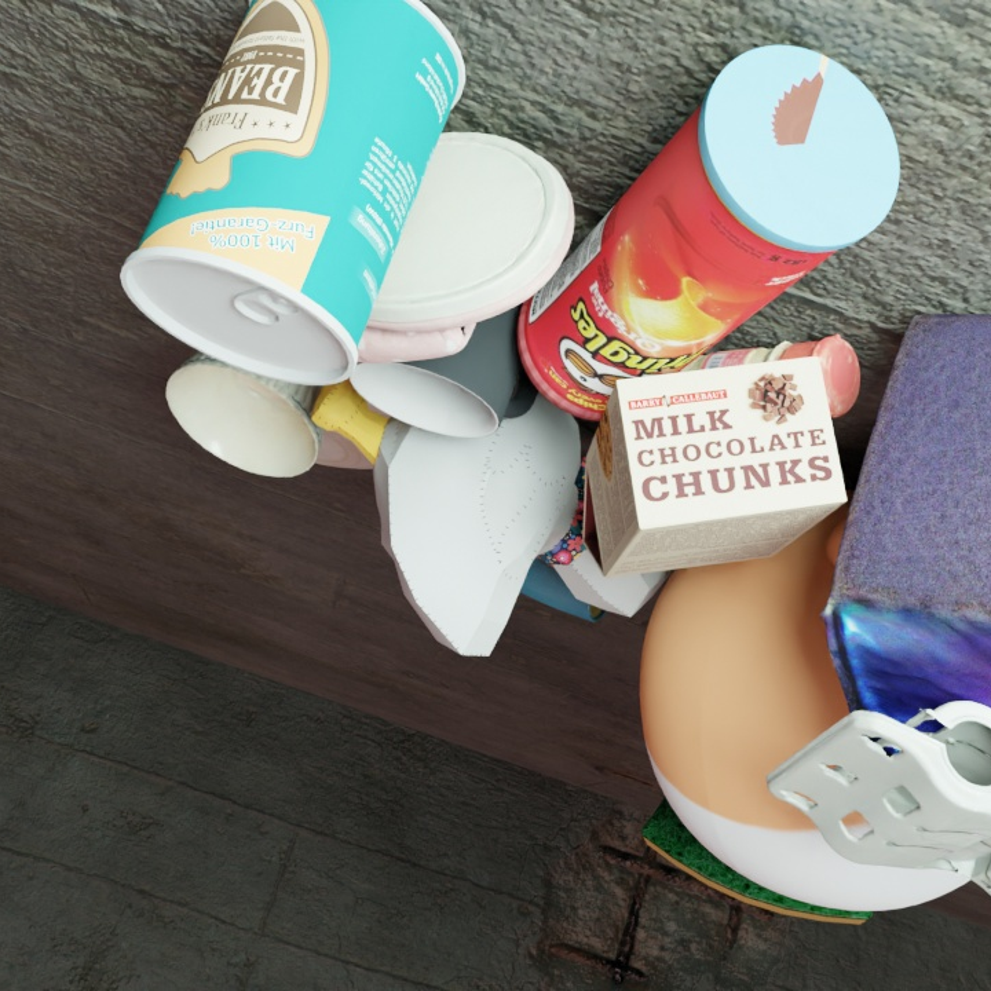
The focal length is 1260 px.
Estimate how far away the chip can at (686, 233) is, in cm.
56.1
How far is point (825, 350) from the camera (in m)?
0.670
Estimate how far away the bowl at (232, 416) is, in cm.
89.9
